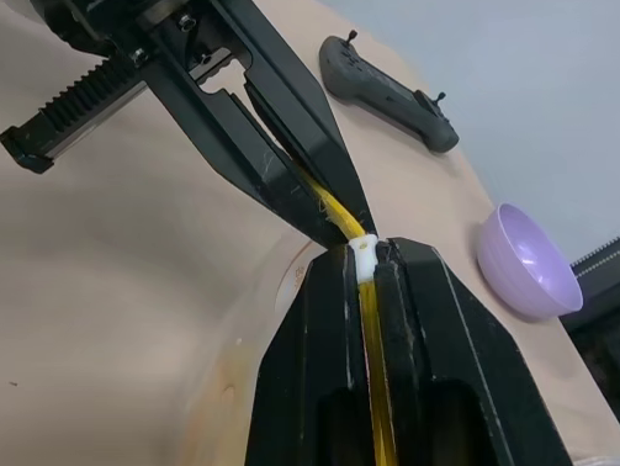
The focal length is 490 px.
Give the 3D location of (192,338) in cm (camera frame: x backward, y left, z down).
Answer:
(-24.0, 5.7, 5.1)

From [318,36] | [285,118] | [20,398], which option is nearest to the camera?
[285,118]

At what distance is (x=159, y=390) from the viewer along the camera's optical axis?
21.5 cm

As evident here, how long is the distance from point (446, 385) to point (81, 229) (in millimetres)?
213

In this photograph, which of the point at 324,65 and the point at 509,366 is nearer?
the point at 509,366

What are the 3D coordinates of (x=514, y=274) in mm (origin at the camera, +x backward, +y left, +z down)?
(-443, -188, 38)

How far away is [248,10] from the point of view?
0.120 m

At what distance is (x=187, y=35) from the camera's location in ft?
0.399

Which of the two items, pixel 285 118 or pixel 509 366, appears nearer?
pixel 509 366

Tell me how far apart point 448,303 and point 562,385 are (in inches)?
18.39

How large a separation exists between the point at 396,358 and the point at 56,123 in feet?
0.391

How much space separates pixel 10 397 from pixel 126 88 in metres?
0.123

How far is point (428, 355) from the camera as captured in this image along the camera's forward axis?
63 millimetres

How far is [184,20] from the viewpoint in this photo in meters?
0.121

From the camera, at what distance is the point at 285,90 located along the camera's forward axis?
118mm

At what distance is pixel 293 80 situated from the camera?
12.0cm

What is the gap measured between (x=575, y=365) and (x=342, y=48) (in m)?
0.416

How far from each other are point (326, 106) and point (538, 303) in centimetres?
39.7

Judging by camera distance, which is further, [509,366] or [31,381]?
[31,381]

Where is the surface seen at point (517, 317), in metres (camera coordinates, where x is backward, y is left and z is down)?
(-0.460, -0.197, 0.080)

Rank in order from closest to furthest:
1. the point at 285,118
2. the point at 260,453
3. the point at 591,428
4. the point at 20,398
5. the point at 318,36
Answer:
the point at 260,453 < the point at 285,118 < the point at 20,398 < the point at 591,428 < the point at 318,36

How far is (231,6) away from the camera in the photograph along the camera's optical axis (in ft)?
0.389

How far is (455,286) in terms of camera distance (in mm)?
74
